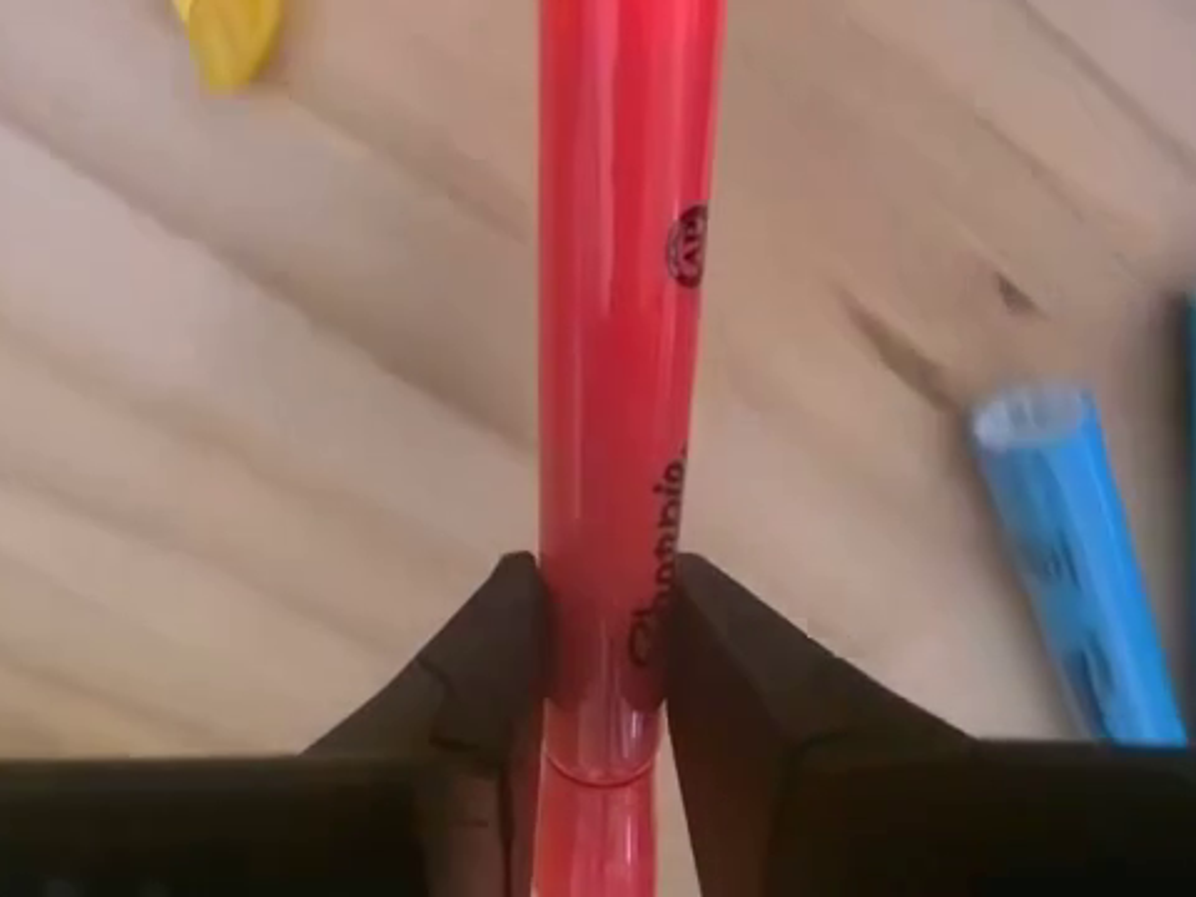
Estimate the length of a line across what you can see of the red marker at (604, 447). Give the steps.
Physical span: about 1.6 cm
Edge pixels: (540, 447), (687, 449)
Span in the image = sqrt((687 - 540)^2 + (449 - 447)^2) = 147 px
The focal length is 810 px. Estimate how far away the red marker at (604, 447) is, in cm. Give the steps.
Distance = focal length * physical span / span in the image = 810 * 1.6 / 147 = 8.8 cm
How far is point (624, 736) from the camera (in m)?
0.099
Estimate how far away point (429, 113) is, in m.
0.121
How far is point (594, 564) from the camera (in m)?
0.091
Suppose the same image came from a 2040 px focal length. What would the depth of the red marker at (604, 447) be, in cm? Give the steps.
Distance = focal length * physical span / span in the image = 2040 * 1.6 / 147 = 22.2 cm
